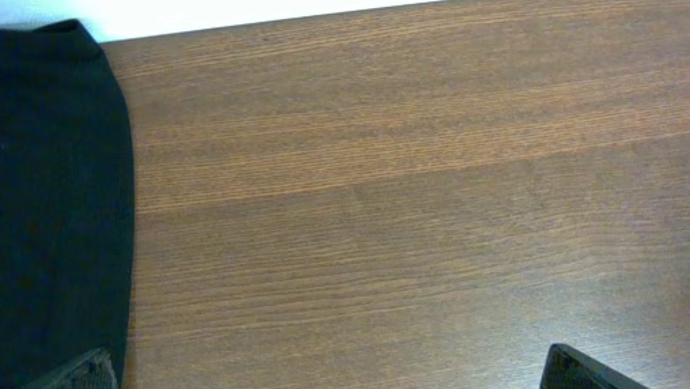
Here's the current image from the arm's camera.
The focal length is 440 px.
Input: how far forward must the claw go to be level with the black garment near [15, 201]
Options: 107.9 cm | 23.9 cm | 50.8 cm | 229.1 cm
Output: 23.9 cm
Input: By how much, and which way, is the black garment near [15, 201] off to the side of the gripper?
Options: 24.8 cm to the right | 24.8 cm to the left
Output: 24.8 cm to the left
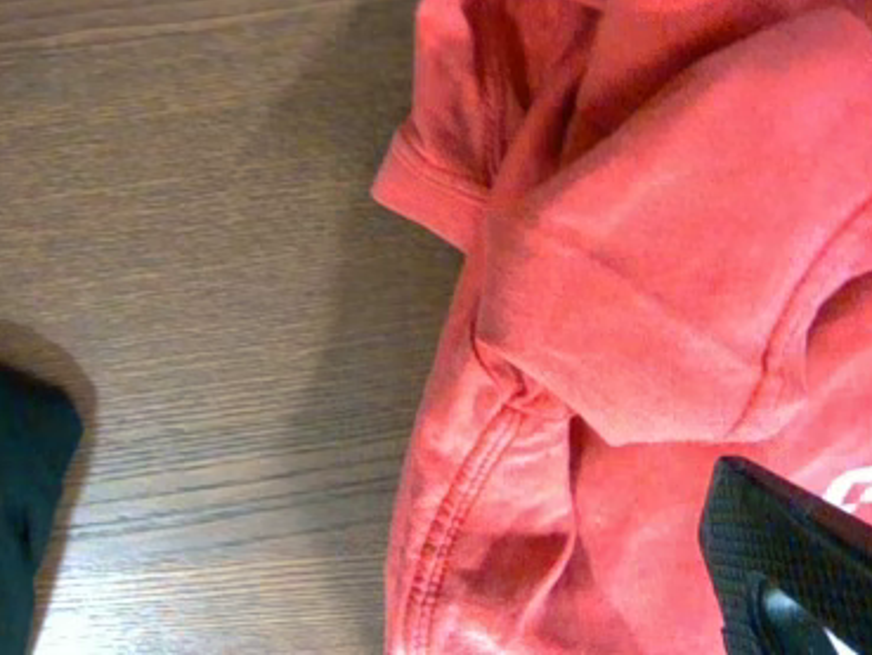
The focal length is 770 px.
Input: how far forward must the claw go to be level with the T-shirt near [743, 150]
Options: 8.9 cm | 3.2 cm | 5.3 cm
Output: 8.9 cm
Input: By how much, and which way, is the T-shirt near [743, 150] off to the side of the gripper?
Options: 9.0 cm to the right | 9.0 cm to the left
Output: 9.0 cm to the right
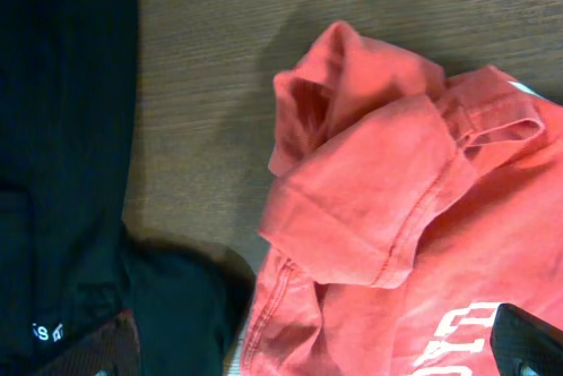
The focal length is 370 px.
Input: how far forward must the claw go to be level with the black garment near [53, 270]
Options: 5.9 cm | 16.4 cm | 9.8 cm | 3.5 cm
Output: 16.4 cm
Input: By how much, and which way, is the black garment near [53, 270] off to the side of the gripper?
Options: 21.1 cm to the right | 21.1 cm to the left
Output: 21.1 cm to the left
